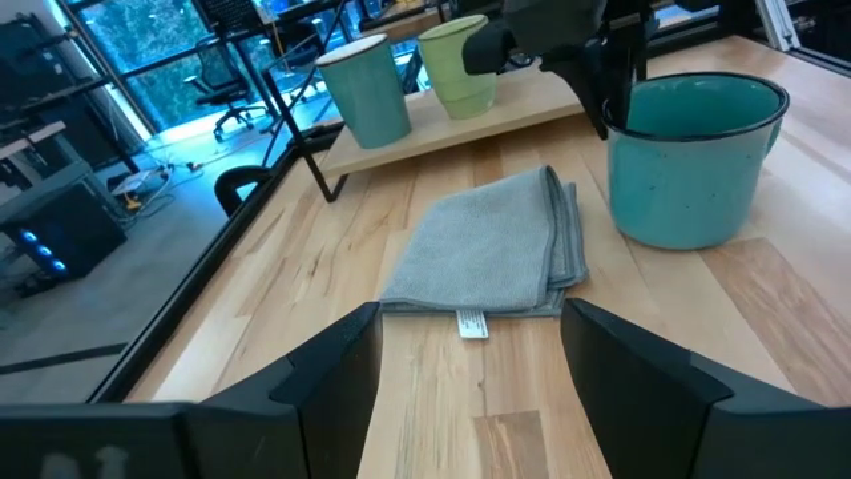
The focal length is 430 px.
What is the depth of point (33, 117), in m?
3.24
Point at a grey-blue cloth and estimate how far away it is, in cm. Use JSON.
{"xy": [492, 260], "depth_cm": 35.7}
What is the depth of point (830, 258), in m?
0.28
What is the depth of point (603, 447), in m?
0.09
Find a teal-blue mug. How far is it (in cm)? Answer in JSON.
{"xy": [689, 148], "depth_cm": 26.4}
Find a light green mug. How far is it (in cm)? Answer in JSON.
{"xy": [466, 91], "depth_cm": 53.0}
